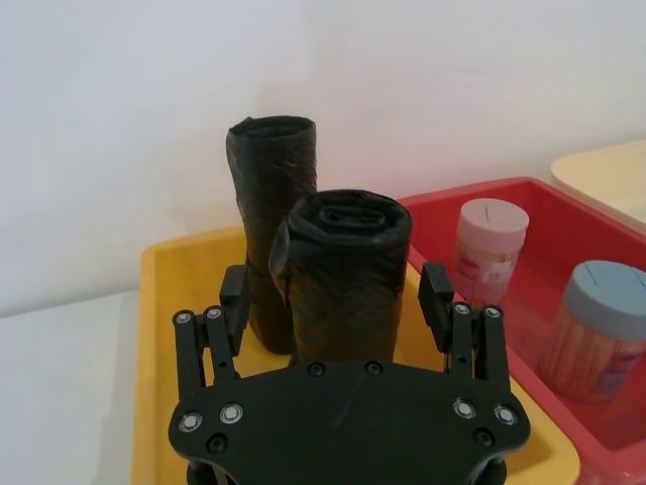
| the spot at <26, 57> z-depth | 0.256 metres |
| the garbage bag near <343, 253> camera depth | 0.135 metres |
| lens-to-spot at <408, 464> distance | 0.091 metres |
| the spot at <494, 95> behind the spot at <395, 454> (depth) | 0.295 metres |
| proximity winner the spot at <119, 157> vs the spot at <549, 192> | the spot at <119, 157> |
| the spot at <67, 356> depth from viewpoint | 0.312 metres |
